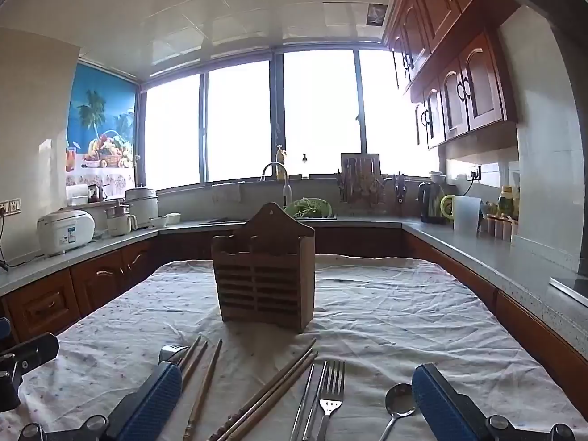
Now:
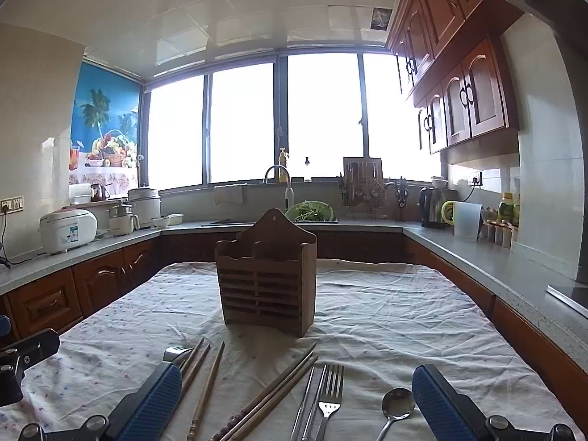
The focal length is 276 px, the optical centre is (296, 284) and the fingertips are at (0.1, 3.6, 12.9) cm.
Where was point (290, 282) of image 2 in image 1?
[288, 277]
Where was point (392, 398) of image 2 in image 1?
[396, 395]
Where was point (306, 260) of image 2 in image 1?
[304, 253]
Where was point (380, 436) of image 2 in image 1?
[384, 434]
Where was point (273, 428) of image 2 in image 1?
[272, 428]
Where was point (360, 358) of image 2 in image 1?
[362, 354]
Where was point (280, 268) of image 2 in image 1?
[278, 262]
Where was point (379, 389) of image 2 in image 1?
[382, 385]
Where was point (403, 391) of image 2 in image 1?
[407, 387]
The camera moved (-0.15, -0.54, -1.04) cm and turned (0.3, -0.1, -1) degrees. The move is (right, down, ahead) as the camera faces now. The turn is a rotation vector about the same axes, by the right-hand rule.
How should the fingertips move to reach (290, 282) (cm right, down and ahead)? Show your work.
Same point in image 1: (288, 277)
Lens distortion: small
With the camera's turn undone = (288, 277) rotated by (-0.3, 0.1, 1) degrees = (289, 278)
Disparity in y = 278 - 282 = -4 px, too small to triangulate
Depth by eye: about 39.3 cm
Right of the camera = (x - centre x) * depth / focal length = (290 - 296) * 39.3 / 276 = -0.9 cm
Down from the camera = (y - centre y) * depth / focal length = (282 - 284) * 39.3 / 276 = -0.3 cm
Offset = (right, down, depth) - fingertips = (-0.9, -0.3, 39.3) - (0.1, 3.6, 12.9) = (-1.0, -3.9, 26.4) cm
Between the fingers? no
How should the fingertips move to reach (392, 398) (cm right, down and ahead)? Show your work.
Same point in image 1: (396, 395)
Lens distortion: too large to triangulate
Depth by eye: about 25.9 cm
Right of the camera: about 10.1 cm
Down from the camera: about 12.0 cm
Offset = (right, down, depth) - fingertips = (10.1, 12.0, 25.9) - (0.1, 3.6, 12.9) = (10.0, 8.4, 13.0) cm
Between the fingers? no
